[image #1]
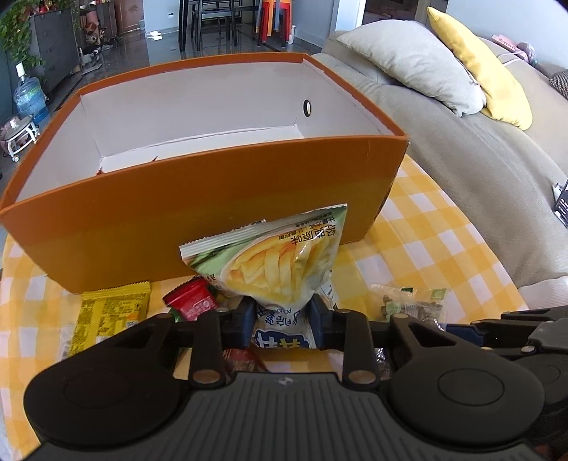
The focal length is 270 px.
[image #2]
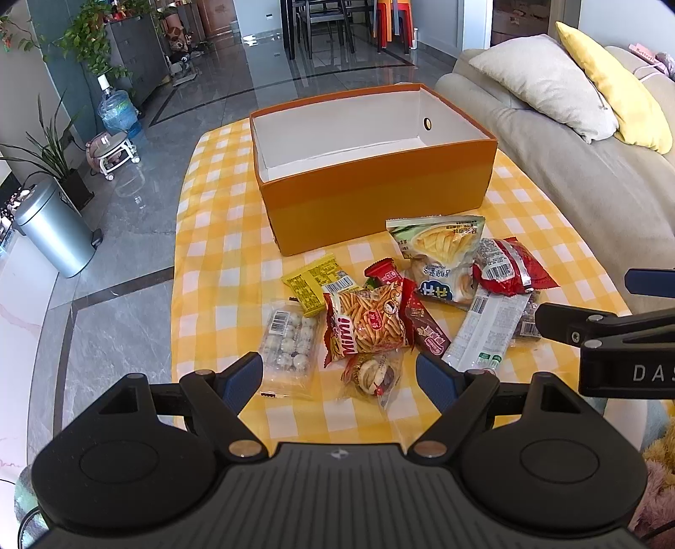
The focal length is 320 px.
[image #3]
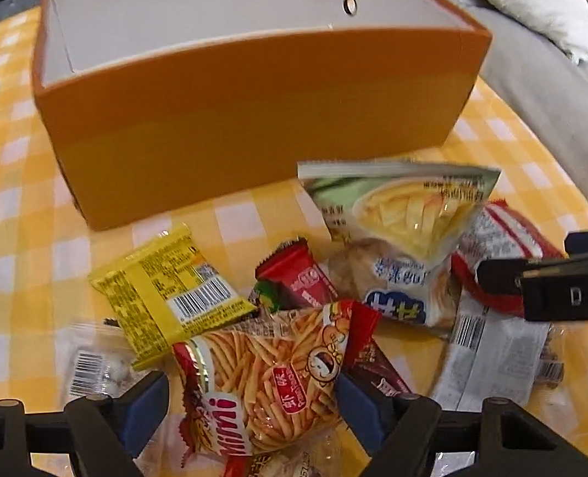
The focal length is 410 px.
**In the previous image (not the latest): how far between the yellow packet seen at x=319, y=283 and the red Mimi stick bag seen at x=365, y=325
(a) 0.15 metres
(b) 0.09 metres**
(b)

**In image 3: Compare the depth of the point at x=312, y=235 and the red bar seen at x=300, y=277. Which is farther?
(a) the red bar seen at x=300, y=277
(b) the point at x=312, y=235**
(b)

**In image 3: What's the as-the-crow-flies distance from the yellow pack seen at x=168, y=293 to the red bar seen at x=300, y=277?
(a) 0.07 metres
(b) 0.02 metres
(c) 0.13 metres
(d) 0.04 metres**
(a)

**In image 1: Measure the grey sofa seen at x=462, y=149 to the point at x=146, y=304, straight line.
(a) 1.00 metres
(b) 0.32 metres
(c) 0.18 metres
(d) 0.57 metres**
(d)

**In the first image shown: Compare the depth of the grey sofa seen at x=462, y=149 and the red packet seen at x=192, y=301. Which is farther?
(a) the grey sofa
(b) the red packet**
(a)

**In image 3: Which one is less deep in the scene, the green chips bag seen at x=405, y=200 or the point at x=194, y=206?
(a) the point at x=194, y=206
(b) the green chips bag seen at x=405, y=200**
(b)

